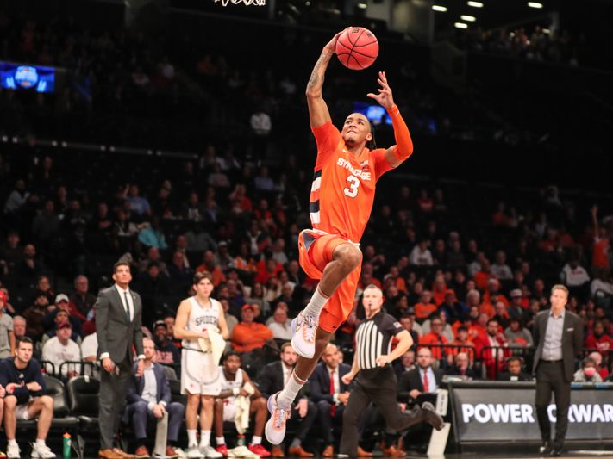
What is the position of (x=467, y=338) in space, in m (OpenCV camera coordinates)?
(2.76, 1.86, 16.66)

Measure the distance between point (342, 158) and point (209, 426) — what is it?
18.0 ft

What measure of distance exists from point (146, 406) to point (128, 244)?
18.9 ft

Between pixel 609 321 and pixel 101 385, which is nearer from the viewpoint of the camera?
pixel 101 385

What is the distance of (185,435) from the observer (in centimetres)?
1349

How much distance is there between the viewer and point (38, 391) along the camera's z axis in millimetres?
12112

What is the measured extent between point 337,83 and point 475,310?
11397mm

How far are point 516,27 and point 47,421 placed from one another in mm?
26995

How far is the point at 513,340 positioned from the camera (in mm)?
17590

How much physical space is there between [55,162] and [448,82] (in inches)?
602

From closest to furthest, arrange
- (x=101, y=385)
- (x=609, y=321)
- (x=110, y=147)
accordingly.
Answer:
(x=101, y=385) < (x=609, y=321) < (x=110, y=147)

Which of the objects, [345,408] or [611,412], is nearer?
[345,408]

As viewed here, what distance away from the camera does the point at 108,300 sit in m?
12.1

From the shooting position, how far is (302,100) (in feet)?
84.4

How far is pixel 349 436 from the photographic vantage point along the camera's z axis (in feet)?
40.9

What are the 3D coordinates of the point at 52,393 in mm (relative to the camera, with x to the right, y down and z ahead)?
(-3301, 2126, 12550)

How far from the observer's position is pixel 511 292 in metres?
19.6

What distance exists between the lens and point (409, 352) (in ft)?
48.8

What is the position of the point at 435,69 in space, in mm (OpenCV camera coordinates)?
(4213, -5225, 31643)

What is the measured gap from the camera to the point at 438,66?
104 ft

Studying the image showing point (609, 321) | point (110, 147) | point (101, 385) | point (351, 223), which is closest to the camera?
point (351, 223)

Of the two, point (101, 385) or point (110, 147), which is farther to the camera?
point (110, 147)

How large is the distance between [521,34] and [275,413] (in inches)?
1030
